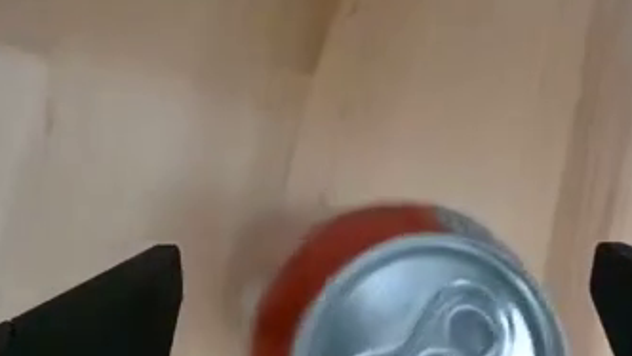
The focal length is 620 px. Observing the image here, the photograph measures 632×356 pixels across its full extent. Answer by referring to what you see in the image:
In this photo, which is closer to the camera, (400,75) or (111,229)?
(111,229)

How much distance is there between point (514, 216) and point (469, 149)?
0.033 m

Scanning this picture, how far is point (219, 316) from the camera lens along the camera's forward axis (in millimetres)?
225

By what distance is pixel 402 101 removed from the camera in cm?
24.1

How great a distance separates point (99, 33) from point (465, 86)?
0.141 meters

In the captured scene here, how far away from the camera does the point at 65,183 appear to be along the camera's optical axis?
21.7cm

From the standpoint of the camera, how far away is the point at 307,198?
0.232 metres

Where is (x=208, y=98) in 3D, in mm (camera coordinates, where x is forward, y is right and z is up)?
(227, -39, 29)

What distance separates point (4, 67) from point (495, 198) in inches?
7.44

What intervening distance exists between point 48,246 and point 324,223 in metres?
0.097

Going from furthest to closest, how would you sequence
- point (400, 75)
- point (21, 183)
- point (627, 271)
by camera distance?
point (400, 75) > point (21, 183) > point (627, 271)

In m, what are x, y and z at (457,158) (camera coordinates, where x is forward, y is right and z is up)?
(0.245, 0.057, 0.008)

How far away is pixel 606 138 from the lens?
25.8 centimetres

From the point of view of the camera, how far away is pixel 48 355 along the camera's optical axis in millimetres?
69

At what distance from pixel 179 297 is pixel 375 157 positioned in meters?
0.140

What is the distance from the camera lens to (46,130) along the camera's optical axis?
0.709ft

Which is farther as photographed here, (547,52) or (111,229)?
(547,52)

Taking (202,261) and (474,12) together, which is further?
(474,12)

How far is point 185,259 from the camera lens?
0.223 m

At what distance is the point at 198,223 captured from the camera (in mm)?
225

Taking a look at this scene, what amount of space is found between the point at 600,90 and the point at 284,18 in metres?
0.138

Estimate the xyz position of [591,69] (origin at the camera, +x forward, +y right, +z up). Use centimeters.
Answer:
(25.8, 11.8, 4.7)

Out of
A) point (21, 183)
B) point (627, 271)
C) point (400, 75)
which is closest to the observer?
point (627, 271)
